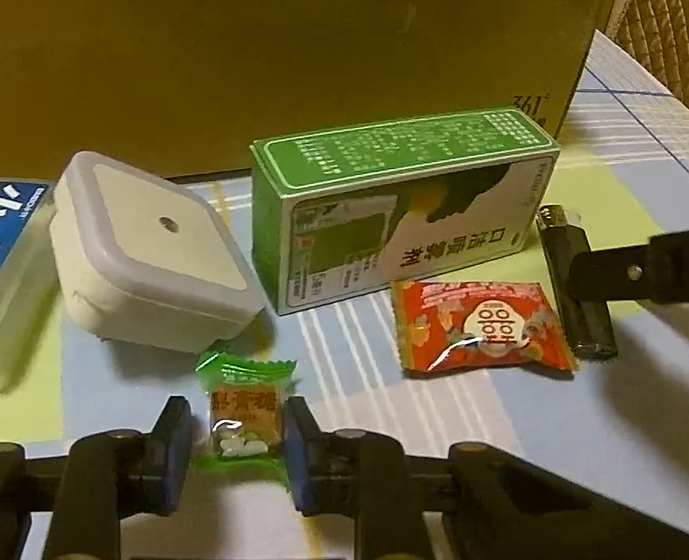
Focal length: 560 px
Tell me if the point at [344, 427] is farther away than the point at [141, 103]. No.
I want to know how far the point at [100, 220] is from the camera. Roughly 146 mm.
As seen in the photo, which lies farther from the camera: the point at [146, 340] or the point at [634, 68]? The point at [634, 68].
